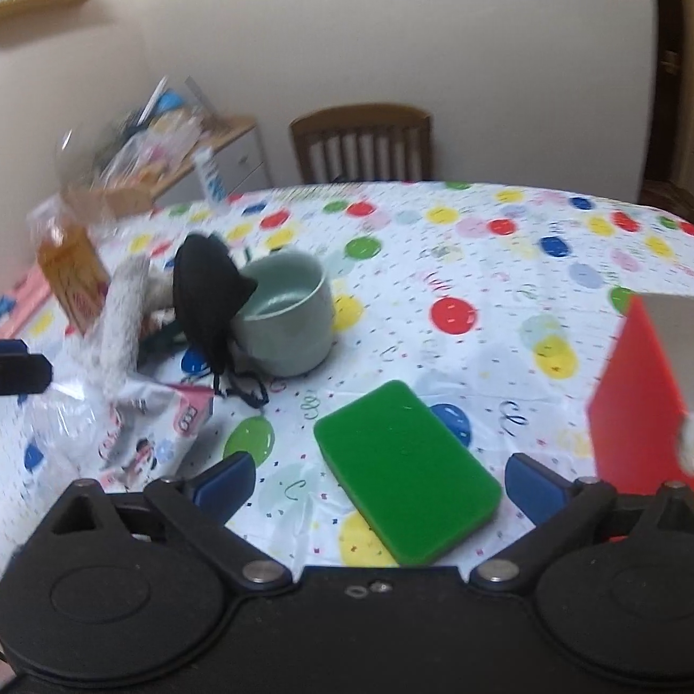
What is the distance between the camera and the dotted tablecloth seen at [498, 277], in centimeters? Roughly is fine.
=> roughly 38 centimeters
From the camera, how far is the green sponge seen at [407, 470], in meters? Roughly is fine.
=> roughly 0.22 meters
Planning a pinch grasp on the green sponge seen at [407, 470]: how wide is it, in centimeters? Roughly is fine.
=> roughly 7 centimeters
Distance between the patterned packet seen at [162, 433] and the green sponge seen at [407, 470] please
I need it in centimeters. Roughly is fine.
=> roughly 17 centimeters
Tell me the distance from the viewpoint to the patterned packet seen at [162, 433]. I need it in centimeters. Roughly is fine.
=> roughly 24 centimeters
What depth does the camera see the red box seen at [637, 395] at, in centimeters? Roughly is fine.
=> roughly 18 centimeters
